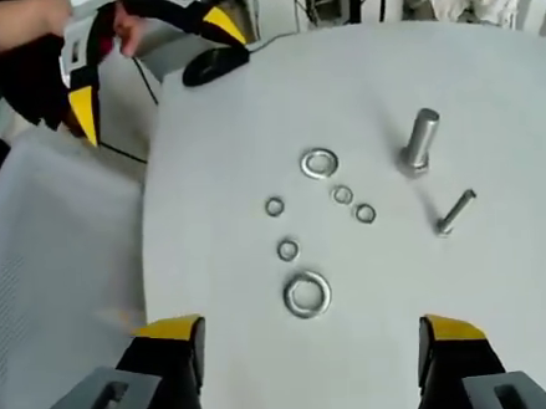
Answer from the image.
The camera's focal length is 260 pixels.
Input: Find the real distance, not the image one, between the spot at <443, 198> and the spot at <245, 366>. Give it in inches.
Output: 8.4 inches
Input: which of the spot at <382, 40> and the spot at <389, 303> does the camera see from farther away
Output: the spot at <382, 40>
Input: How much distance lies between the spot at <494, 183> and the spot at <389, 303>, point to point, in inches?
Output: 6.4 inches
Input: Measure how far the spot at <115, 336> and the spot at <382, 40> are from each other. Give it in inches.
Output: 20.9 inches
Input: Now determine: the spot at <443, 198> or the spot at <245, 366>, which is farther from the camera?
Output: the spot at <443, 198>
